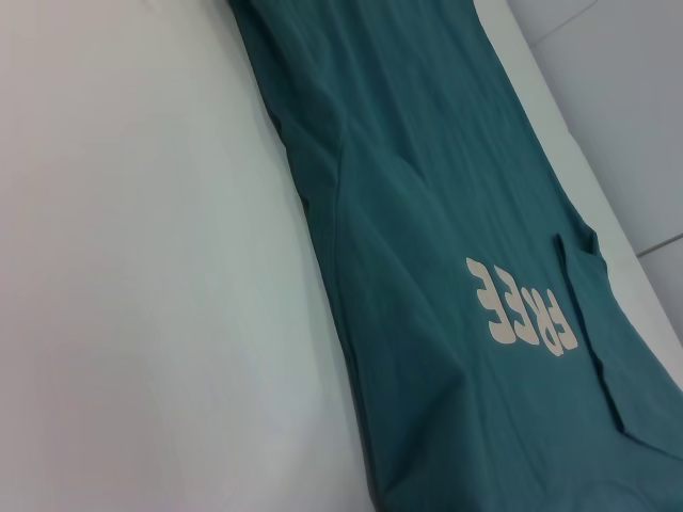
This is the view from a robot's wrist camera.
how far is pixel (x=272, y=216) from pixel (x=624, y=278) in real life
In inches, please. Estimated: 24.9 in.
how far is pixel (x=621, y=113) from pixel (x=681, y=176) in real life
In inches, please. Estimated: 5.1 in.
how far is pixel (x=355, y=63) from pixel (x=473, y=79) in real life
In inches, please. Estimated: 9.9 in.
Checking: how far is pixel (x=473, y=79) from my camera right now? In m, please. I'd estimate 0.612 m.
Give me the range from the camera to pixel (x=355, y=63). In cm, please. 39.4 cm, roughly.
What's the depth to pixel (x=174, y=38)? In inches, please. It's about 10.3 in away.
